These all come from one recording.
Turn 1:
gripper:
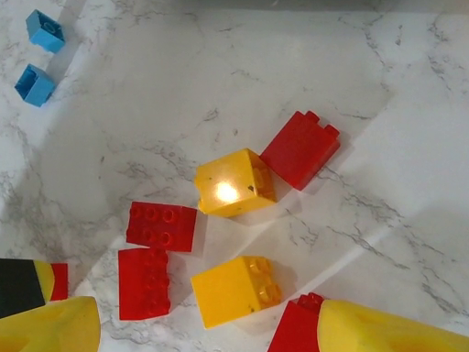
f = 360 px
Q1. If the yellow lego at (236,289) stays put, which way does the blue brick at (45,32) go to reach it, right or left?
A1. right

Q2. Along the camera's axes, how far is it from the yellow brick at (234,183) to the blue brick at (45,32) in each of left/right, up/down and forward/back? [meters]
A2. 0.187 left, then 0.157 up, then 0.157 forward

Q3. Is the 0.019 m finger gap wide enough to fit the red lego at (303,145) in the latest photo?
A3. no

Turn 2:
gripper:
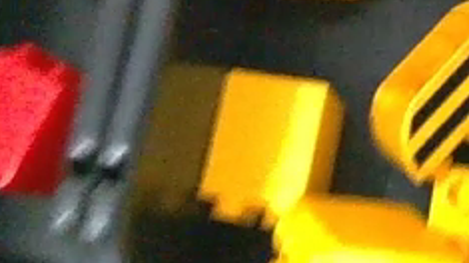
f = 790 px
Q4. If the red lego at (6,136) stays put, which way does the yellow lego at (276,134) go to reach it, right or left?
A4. left

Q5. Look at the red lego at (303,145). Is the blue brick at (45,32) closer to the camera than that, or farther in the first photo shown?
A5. farther

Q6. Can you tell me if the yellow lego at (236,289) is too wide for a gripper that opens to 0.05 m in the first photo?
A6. no

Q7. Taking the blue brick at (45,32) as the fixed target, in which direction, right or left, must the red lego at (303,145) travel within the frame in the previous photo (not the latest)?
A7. left

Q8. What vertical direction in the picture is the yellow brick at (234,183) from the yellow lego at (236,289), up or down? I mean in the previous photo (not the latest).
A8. up

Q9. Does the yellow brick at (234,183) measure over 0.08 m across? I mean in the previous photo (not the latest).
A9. no

